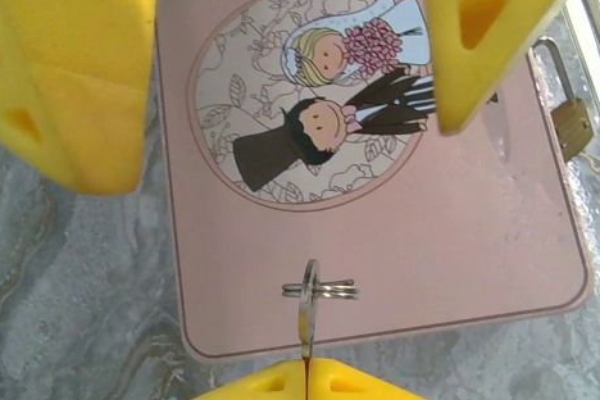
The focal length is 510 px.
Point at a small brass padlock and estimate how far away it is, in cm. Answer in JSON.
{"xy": [571, 122], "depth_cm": 27.4}
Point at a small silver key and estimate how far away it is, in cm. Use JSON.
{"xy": [305, 323], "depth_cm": 8.8}
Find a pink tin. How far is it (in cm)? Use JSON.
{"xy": [485, 240], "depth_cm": 20.9}
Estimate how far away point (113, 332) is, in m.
0.332
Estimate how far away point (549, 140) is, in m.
0.211
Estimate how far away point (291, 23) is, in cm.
24.8
